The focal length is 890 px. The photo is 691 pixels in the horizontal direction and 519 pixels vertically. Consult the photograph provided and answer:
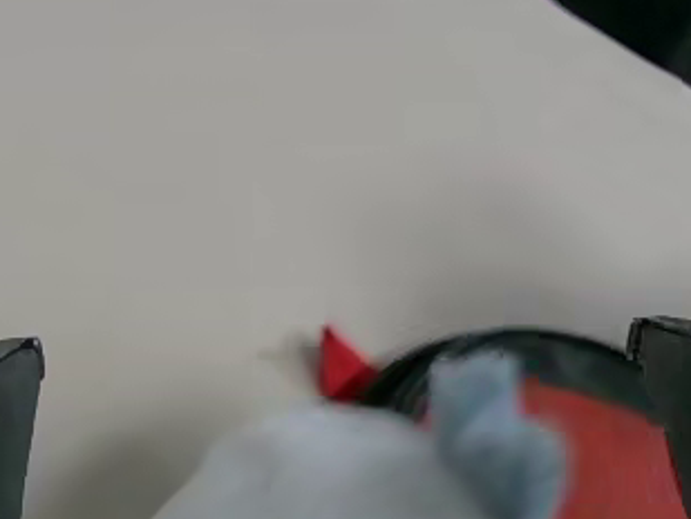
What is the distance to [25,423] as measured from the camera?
9.8cm

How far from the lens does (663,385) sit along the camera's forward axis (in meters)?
0.106

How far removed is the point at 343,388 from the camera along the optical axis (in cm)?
23.2

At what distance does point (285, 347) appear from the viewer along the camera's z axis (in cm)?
24.9

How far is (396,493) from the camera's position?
120 millimetres
